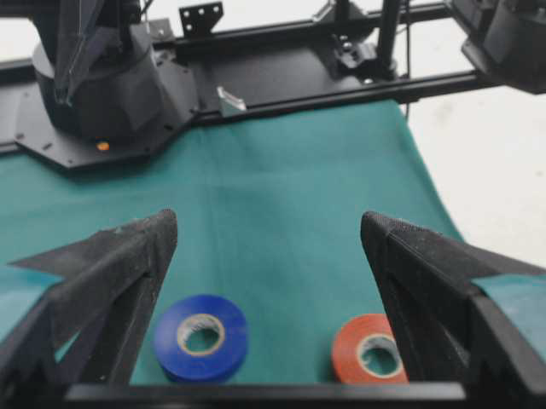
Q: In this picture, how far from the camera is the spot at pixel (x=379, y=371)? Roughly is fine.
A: approximately 426 mm
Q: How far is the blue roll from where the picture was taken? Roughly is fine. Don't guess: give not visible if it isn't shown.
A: approximately 445 mm
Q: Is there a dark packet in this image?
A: nope
